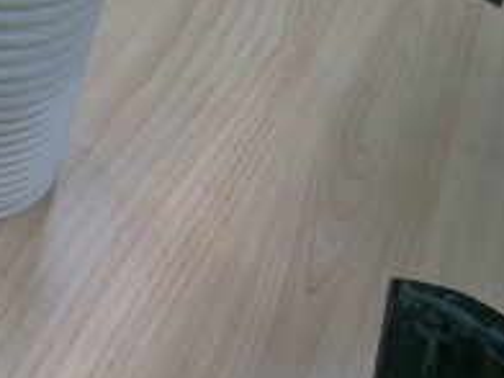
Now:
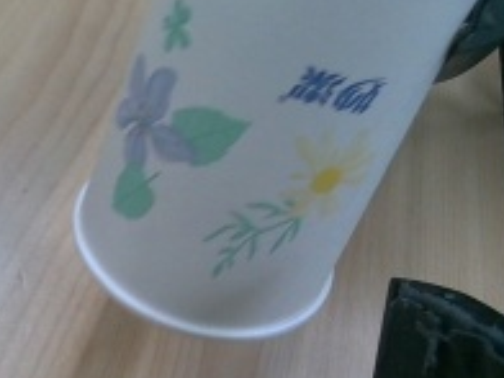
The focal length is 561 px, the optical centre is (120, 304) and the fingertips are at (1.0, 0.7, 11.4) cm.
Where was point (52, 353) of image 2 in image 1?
[142, 304]
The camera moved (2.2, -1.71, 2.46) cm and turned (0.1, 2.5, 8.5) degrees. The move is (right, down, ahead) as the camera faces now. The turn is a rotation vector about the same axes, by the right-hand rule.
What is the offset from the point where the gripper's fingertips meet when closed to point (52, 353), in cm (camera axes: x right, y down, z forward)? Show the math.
In image 1: (142, 304)
Lens distortion: small
With the camera's turn undone = (142, 304) rotated by (-0.1, -2.5, -8.5) degrees = (117, 304)
Disparity in x = 117 - 52 = 65 px
Pixels from centre = 117 - 120 = -3 px
Depth = (focal length · move right - pixels from centre · move ahead) / disparity = (561 · 2.2 - (-3) · 2.46) / 65 = (1234.2 - (-7.38)) / 65 = 1241.58 / 65 = 19.1 cm
Right of the camera = (x - centre x) · depth / focal length = (52 - 120) · 19.1 / 561 = -2.3 cm
Down from the camera = (y - centre y) · depth / focal length = (353 - 304) · 19.1 / 561 = 1.7 cm
From the fingertips = (right, down, depth) - fingertips = (-2.3, 1.7, 19.1) - (1.0, 0.7, 11.4) = (-3.3, 1.0, 7.7) cm
Would closing now pinch that exact spot? no
